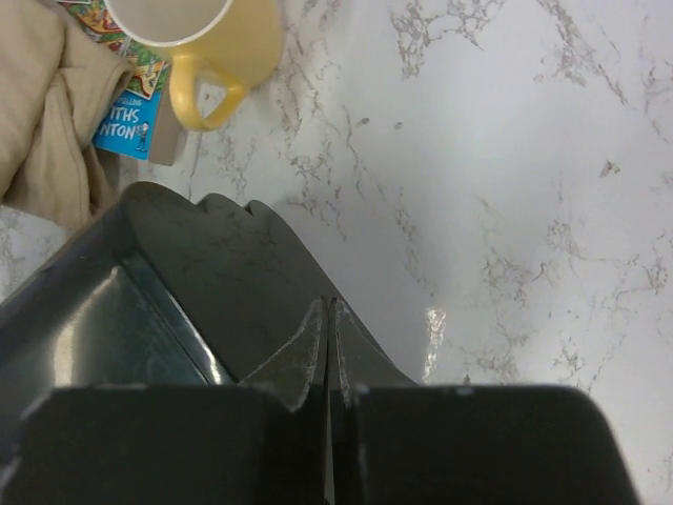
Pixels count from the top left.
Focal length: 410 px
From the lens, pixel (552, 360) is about 11.3 inches away.
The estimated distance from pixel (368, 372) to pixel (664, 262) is 11.1 inches.
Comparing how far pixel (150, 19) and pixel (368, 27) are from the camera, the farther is pixel (368, 27).
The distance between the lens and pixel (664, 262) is 10.7 inches.
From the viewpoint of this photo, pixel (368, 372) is 3.3 inches away.
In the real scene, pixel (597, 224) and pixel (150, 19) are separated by 12.1 inches, point to point.
